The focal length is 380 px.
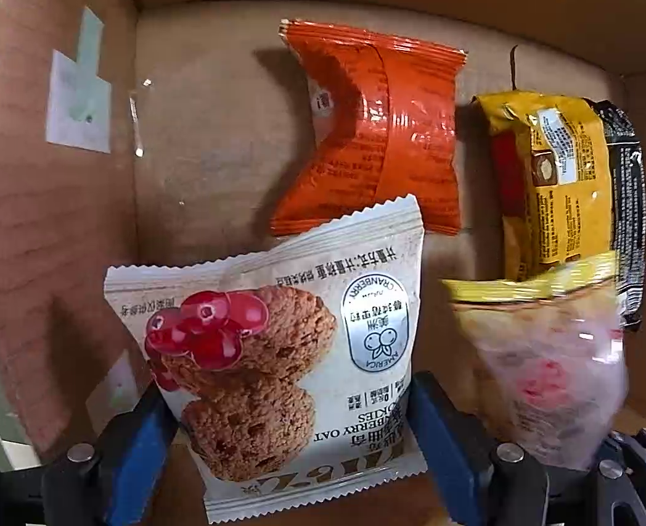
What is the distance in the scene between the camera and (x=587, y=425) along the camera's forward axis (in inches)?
4.08

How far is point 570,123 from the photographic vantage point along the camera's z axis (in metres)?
0.144

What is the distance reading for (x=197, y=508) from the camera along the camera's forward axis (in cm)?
14.7

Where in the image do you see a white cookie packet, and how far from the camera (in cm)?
(284,362), 8.9 cm

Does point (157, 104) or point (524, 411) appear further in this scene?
point (157, 104)

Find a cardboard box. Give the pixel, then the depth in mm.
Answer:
(56, 201), 91 mm

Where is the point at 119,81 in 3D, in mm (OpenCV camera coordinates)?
(-83, -77, 127)

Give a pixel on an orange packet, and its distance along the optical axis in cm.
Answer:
(376, 133), 13.3 cm

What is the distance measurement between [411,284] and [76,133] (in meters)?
0.113

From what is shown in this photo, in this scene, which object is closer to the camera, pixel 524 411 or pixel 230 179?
pixel 524 411

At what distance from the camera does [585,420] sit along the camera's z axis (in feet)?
0.342

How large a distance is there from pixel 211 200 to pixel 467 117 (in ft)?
0.441

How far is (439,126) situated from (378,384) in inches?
3.92

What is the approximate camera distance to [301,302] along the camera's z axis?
8.8 cm

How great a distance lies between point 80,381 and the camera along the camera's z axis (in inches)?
4.01

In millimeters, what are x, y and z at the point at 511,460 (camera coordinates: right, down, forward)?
(43, 44, 69)

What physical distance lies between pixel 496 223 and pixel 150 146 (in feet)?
0.591

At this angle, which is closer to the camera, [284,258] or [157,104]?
[284,258]

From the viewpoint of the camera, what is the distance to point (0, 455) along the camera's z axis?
18.1 centimetres

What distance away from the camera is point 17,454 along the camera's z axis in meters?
0.183
